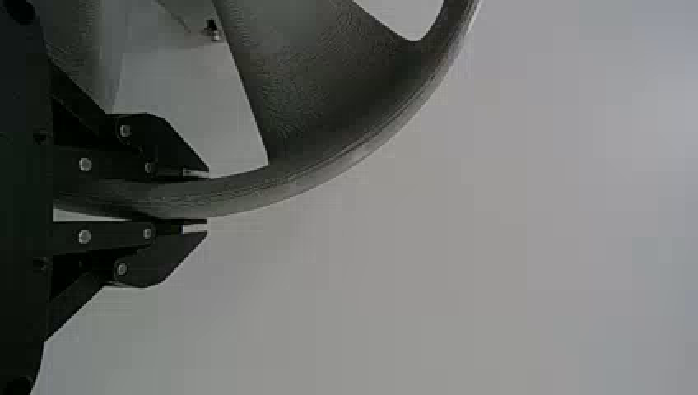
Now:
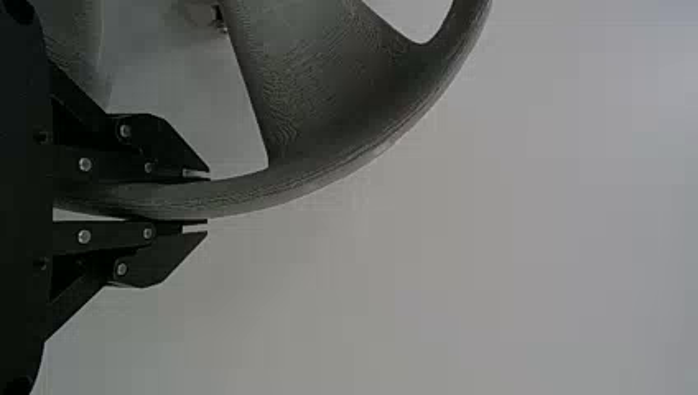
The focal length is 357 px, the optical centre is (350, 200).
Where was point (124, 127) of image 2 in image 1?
on the gripper
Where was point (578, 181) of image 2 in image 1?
[523, 196]
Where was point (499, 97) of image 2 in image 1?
[459, 114]
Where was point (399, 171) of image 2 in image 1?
[360, 173]
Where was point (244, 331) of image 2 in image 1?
[206, 305]
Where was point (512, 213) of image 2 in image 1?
[461, 219]
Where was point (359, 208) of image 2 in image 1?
[321, 203]
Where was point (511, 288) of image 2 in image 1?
[452, 287]
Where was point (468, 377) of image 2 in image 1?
[406, 363]
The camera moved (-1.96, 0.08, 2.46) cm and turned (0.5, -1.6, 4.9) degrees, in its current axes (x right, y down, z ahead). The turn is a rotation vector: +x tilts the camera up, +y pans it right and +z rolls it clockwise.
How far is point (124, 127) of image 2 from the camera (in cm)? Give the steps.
In image 1: it moves with the camera, so can't triangulate
Estimated depth ≈ 11.1 cm
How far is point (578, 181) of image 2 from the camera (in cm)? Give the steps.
In image 1: (523, 196)
Lens distortion: small
Corrected for the turn = (523, 196) rotated by (-0.5, 1.6, -4.9) degrees = (535, 184)
Shift in x = 535 − 578 = -43 px
Pixels from centre = 535 − 350 = 185 px
Depth = (focal length × move right − pixels from centre × move ahead) / shift = (357 × (-1.96) − 185 × 2.46) / (-43) = (-699.72 − 455.1) / (-43) = -1154.82 / (-43) = 26.9 cm
